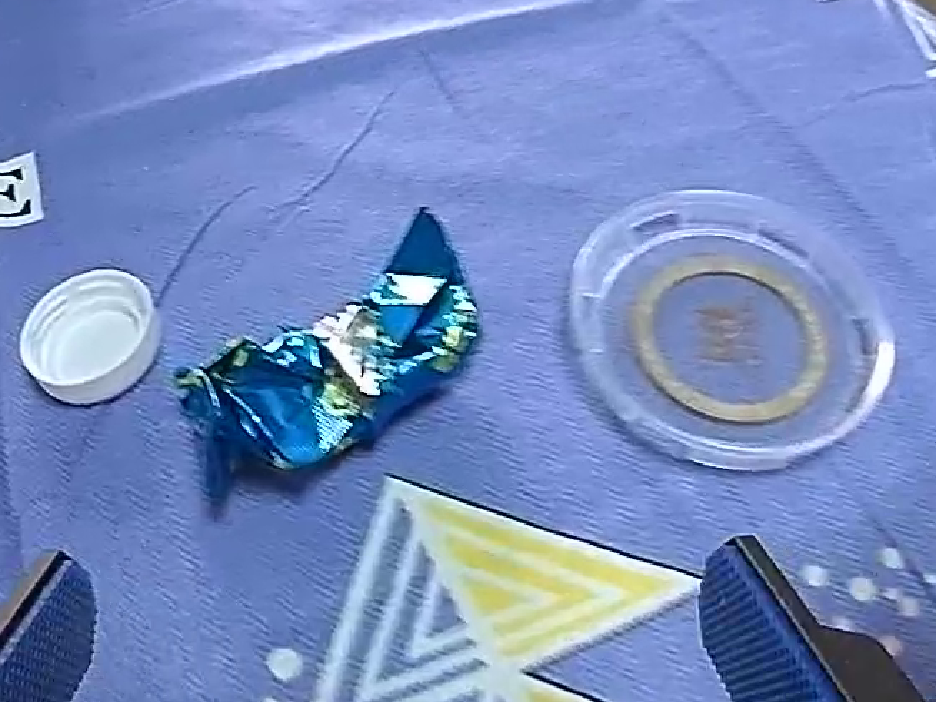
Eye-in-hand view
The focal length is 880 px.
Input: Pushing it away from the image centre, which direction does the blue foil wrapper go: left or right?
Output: Left
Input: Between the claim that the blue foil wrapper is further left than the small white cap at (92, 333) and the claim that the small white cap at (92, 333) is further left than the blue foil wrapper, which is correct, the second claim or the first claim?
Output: The second claim
